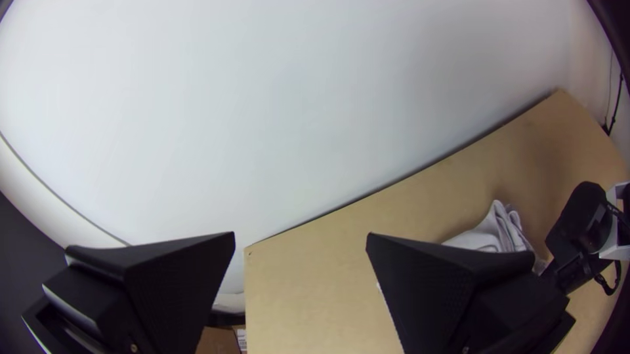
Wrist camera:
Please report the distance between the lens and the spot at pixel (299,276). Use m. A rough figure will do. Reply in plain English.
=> From the viewpoint of this photo, the spot at pixel (299,276) is 0.50 m away.
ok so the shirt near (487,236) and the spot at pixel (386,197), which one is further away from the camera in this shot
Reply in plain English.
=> Given the shirt near (487,236) and the spot at pixel (386,197), the farther one from the lens is the spot at pixel (386,197).
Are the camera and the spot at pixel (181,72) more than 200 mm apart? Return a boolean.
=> True
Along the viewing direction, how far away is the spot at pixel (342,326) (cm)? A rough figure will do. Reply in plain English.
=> Looking through the camera, the spot at pixel (342,326) is about 38 cm away.
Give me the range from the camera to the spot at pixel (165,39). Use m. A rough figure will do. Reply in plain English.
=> Looking through the camera, the spot at pixel (165,39) is about 0.25 m away.
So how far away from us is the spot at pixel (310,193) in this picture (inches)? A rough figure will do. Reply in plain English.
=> From where the picture was taken, the spot at pixel (310,193) is about 21 in away.
